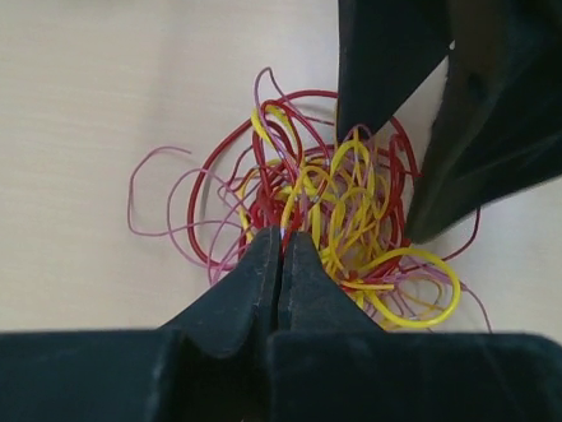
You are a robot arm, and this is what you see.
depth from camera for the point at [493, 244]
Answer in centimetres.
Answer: 24.6 cm
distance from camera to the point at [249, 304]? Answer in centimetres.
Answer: 9.0 cm
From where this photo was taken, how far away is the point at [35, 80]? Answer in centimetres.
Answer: 29.2 cm
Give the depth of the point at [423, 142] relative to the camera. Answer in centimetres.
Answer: 26.0 cm
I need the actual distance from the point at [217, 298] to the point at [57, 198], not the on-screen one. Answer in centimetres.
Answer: 21.6 cm
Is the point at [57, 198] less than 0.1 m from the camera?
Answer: no
